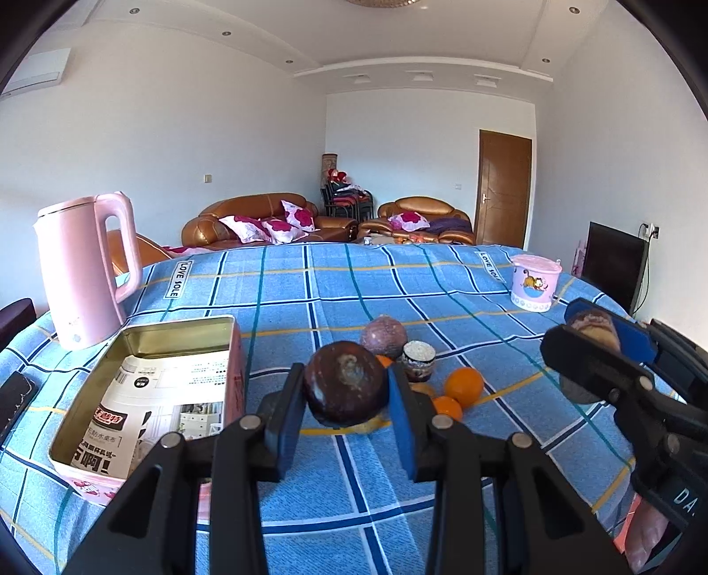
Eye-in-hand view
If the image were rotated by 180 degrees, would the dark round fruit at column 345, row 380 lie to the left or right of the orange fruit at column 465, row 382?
right
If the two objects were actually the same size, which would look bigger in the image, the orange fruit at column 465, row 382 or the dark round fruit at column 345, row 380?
the dark round fruit
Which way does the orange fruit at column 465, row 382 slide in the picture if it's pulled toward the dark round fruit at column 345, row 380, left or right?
left
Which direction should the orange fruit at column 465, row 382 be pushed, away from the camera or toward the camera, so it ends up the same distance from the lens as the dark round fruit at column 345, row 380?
toward the camera
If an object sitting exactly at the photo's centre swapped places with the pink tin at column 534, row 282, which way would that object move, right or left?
right
